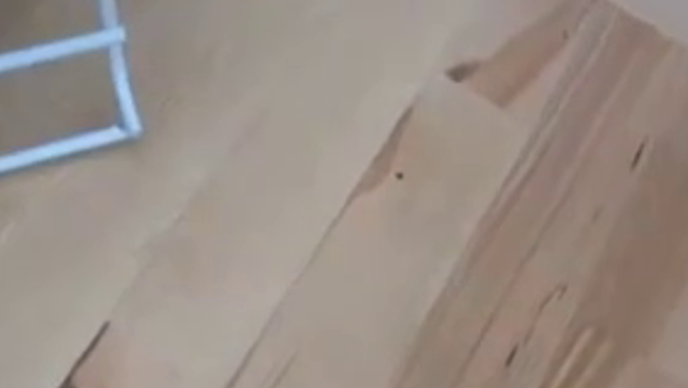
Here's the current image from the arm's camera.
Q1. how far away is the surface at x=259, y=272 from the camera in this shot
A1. 26.2 cm

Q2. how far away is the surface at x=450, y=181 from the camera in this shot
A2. 29.4 cm

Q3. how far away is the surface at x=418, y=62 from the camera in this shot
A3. 31.3 cm

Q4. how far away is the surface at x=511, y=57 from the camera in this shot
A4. 32.5 cm

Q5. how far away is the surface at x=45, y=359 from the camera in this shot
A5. 23.3 cm

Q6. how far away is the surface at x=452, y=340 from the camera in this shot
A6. 26.9 cm

